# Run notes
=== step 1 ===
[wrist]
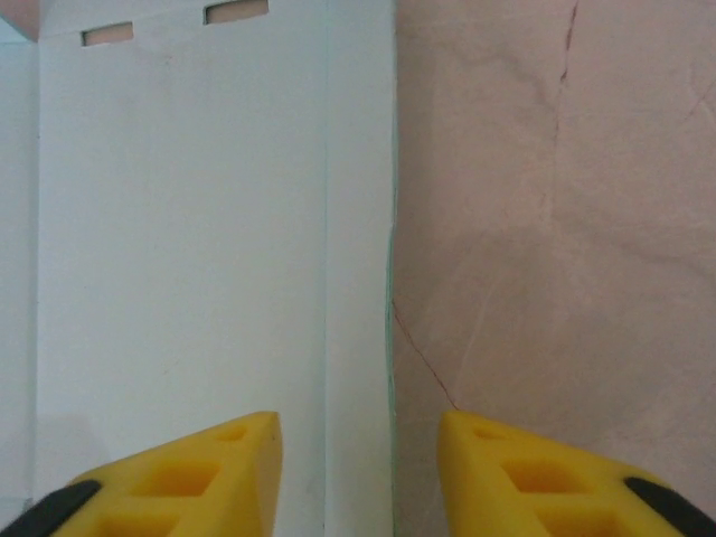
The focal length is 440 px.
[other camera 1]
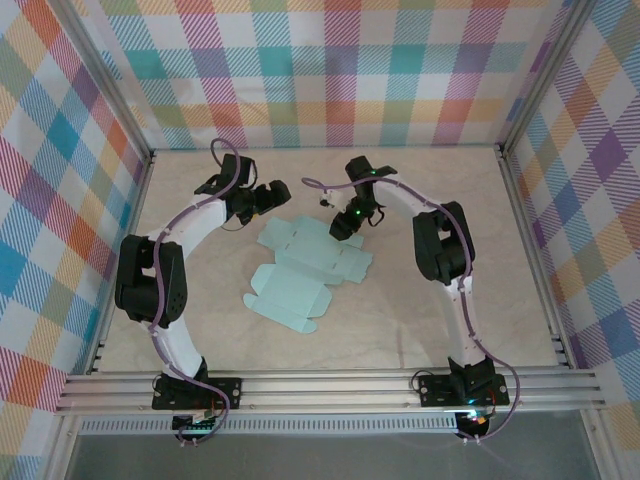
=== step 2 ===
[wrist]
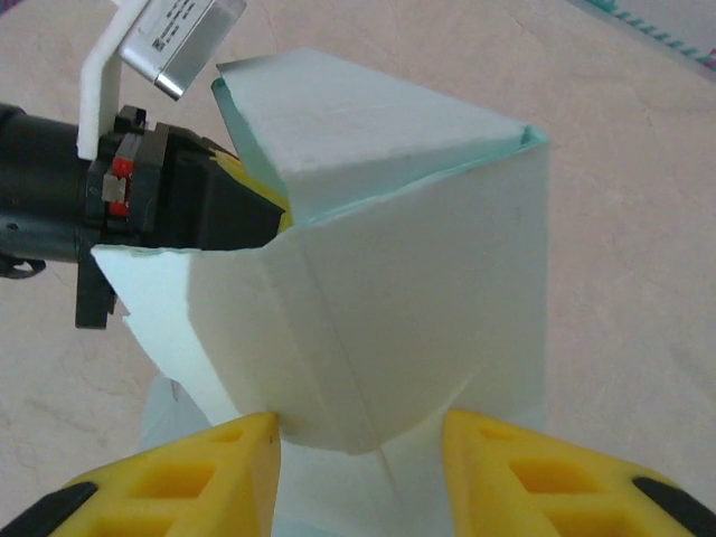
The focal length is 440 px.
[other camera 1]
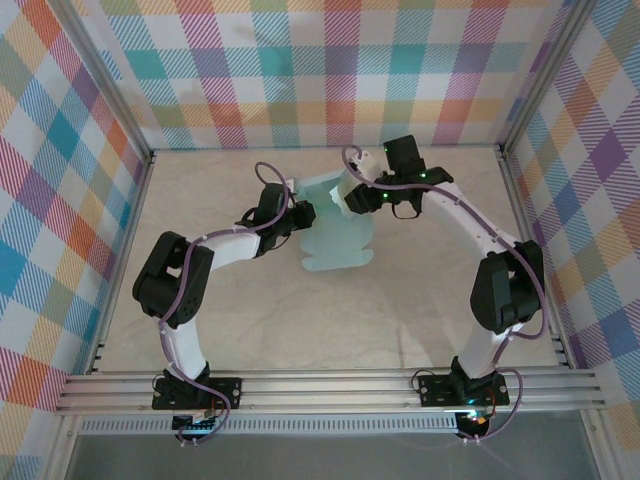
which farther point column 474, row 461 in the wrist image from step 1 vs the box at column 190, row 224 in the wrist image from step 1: the box at column 190, row 224 in the wrist image from step 1
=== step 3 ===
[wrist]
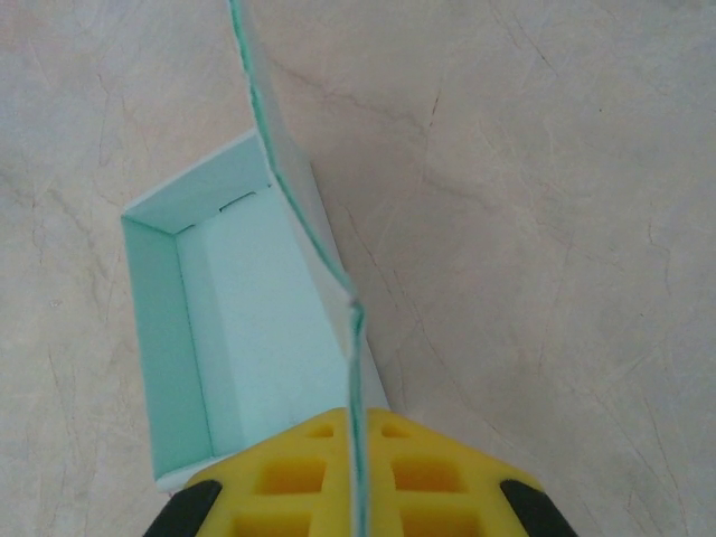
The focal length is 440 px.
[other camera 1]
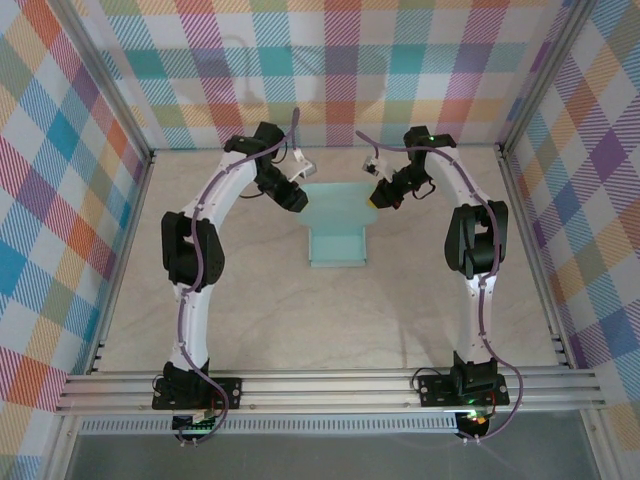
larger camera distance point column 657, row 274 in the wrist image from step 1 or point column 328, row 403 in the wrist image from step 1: point column 328, row 403 in the wrist image from step 1
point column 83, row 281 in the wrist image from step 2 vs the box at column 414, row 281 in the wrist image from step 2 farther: point column 83, row 281 in the wrist image from step 2
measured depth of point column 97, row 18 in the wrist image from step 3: 37 centimetres
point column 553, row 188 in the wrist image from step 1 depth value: 10 centimetres
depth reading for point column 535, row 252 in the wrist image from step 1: 10 centimetres
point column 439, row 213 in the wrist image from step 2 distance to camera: 8 centimetres
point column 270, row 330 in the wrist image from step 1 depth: 12 centimetres
